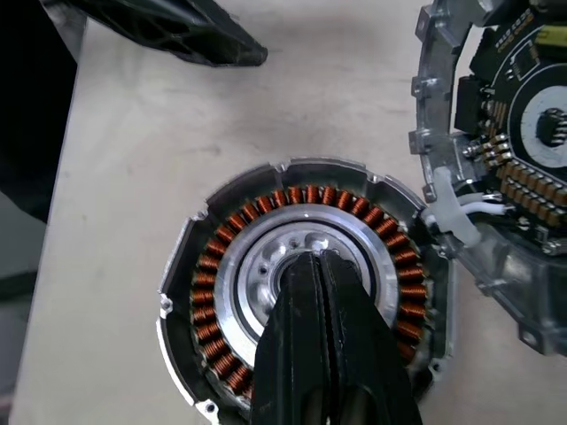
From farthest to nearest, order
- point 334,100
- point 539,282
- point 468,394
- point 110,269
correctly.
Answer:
point 334,100 → point 110,269 → point 468,394 → point 539,282

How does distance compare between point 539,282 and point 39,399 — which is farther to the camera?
point 39,399

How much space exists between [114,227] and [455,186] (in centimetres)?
13.4

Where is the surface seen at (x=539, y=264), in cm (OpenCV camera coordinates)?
(5.4, 1.1, 7.4)

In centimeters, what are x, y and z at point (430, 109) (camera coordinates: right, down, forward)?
(4.2, -2.9, 9.9)

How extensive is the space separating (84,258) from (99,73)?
12.8 cm

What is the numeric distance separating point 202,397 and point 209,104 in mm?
143

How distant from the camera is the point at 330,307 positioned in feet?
0.234

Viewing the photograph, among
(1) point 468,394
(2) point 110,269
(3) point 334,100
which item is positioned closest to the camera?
(1) point 468,394

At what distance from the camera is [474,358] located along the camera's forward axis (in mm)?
108

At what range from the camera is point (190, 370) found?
0.095m

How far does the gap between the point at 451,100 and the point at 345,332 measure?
6.8cm

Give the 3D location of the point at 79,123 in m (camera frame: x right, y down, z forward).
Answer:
(-0.113, -0.049, 0.194)

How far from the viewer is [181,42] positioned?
0.105m

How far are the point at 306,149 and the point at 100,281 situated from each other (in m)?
0.104

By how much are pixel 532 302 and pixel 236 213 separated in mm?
84

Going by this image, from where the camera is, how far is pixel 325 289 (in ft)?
0.254

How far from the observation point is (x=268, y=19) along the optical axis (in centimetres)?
22.1

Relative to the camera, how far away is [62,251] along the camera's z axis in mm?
151

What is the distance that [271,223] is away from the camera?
0.114 m

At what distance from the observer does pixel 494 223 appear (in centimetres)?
8.4

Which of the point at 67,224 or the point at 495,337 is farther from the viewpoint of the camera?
the point at 67,224

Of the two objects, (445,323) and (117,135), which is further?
(117,135)
